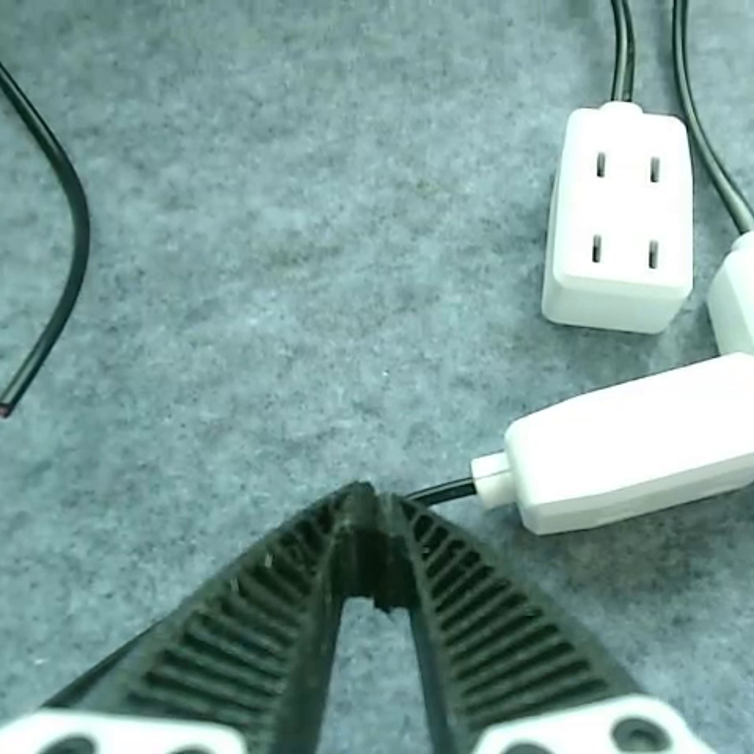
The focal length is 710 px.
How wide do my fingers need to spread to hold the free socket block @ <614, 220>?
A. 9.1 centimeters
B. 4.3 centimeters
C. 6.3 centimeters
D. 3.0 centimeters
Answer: D.
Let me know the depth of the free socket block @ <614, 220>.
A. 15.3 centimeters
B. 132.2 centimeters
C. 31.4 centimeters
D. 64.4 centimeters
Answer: A.
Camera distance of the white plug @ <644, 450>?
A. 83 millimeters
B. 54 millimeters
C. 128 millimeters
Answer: C.
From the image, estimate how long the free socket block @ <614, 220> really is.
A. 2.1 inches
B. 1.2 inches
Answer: A.
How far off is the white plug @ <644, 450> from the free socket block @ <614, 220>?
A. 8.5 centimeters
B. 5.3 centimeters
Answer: B.
